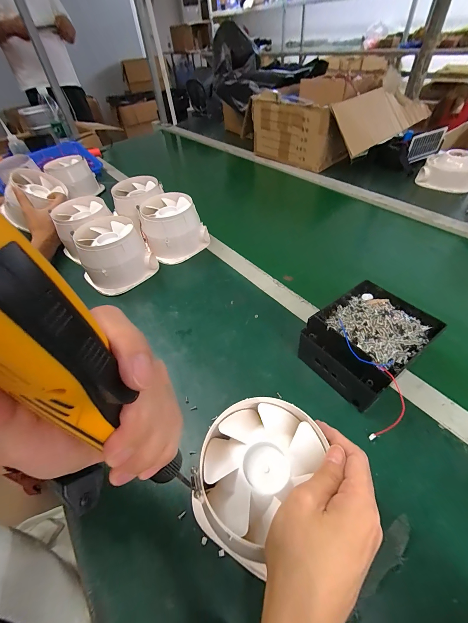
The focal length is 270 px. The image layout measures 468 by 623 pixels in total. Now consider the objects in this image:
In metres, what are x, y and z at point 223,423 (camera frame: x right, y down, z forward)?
(-0.011, 0.109, 0.258)

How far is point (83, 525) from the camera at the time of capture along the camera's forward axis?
0.267 m

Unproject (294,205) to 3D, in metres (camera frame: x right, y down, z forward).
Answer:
(0.210, -0.369, 0.923)

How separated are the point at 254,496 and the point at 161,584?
5.19 inches

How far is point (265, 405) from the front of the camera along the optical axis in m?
0.270

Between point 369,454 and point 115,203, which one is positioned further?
point 115,203

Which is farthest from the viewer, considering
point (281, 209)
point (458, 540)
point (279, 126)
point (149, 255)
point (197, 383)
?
point (281, 209)

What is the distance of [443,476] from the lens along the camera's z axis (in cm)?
28.7

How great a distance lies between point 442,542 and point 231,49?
123.6cm

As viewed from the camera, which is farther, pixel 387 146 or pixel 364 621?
pixel 387 146

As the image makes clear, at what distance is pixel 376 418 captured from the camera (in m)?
0.330

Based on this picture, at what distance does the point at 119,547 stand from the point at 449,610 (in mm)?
296

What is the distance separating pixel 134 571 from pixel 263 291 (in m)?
0.402

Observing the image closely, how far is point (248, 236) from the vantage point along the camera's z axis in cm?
115.0

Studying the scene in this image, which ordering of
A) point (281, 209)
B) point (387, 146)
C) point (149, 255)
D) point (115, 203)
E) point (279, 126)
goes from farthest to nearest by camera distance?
point (281, 209)
point (279, 126)
point (387, 146)
point (115, 203)
point (149, 255)

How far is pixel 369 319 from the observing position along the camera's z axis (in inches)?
13.70

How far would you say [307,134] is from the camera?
76.8 centimetres

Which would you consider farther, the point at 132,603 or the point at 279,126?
the point at 279,126

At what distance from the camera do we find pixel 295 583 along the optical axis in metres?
0.154

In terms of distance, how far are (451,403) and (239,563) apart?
0.308 meters

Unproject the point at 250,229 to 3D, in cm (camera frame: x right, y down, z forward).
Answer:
(7.1, -35.0, 112.9)

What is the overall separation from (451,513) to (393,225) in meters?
0.605

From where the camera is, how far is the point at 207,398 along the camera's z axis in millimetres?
367
